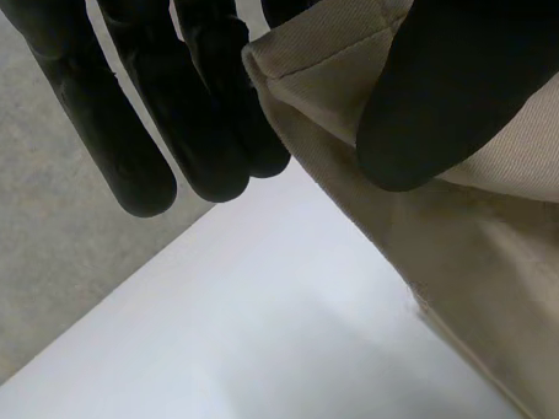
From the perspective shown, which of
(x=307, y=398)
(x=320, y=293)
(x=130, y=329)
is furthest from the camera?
(x=130, y=329)

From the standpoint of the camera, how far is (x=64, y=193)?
1.954ft

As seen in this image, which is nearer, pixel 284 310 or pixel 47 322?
pixel 284 310

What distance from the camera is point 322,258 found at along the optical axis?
0.423 metres

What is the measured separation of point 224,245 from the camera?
0.562 meters

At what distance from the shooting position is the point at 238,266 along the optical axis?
1.639ft

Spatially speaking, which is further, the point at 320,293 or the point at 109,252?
the point at 109,252

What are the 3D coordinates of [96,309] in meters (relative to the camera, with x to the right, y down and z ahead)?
(-0.240, 0.131, 0.628)

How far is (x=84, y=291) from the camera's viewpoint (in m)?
0.632

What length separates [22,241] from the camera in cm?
58.8

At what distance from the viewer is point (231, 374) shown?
0.369 metres

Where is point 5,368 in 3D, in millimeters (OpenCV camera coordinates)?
(-354, 205, 613)

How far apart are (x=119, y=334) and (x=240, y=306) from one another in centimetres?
17.6

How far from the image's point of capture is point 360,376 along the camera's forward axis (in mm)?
298

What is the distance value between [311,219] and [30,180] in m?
0.349

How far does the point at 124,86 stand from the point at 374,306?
16.77 inches

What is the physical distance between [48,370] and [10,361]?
0.089 meters

